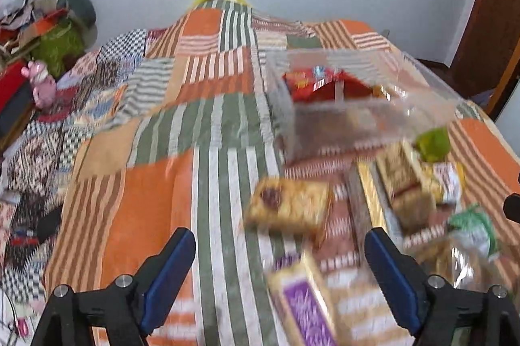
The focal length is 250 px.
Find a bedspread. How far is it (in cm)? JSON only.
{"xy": [152, 210], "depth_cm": 26.0}
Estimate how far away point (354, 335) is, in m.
0.159
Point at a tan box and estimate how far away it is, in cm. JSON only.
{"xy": [401, 182], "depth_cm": 20.4}
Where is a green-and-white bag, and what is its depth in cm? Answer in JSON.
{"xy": [473, 229], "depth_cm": 18.6}
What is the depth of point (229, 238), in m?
0.238
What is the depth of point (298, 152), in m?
0.293
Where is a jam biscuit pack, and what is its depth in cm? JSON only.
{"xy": [288, 206], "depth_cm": 22.3}
